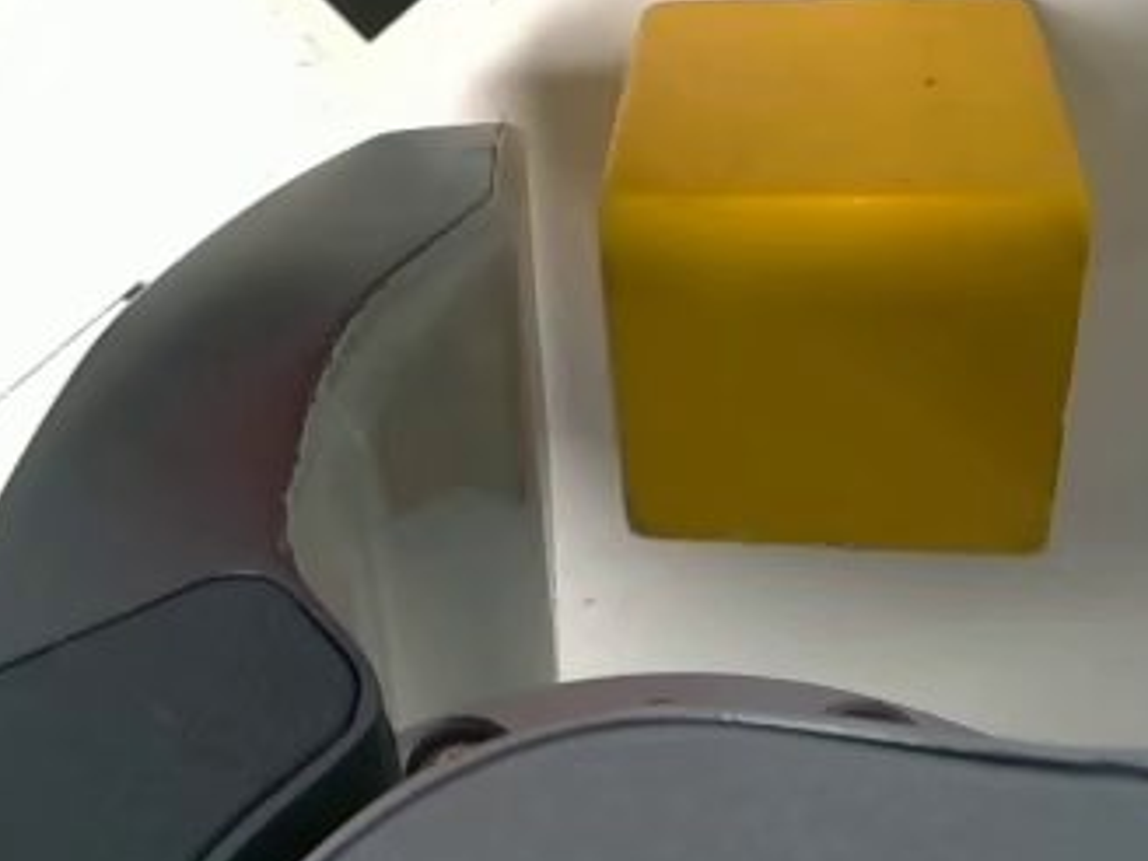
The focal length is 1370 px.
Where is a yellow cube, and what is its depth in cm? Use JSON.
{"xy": [848, 183], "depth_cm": 11.3}
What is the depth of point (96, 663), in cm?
7.1
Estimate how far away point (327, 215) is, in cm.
10.5
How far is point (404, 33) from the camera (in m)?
0.155
